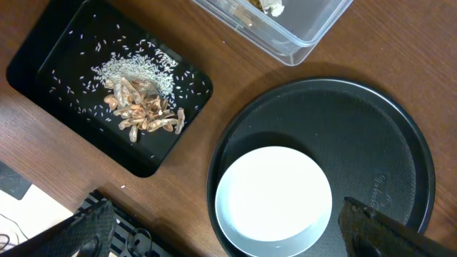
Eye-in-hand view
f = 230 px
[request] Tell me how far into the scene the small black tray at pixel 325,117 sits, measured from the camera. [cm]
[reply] around 38.0 cm
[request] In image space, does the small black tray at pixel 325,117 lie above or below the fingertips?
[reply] above
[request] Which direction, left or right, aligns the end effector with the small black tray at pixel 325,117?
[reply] right
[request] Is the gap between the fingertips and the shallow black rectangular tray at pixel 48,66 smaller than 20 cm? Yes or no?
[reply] no
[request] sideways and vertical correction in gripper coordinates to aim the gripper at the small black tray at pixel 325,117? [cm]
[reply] right by 15.8 cm and down by 7.8 cm
